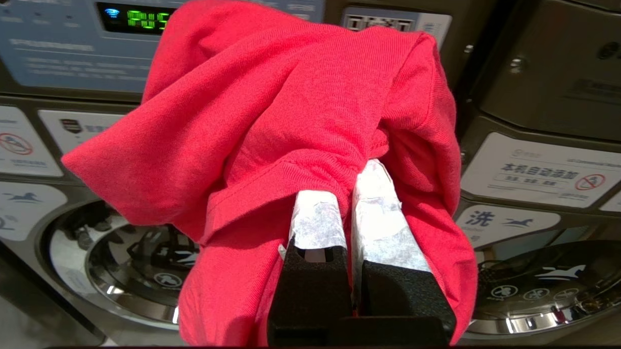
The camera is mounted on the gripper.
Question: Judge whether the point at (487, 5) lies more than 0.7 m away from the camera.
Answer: no

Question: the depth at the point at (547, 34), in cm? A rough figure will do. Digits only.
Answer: 30

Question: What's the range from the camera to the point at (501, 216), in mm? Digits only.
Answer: 488

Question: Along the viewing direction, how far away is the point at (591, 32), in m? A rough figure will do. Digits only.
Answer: 0.29

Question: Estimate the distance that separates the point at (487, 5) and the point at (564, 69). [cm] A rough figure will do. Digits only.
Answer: 10

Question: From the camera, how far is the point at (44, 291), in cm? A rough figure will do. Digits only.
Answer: 75

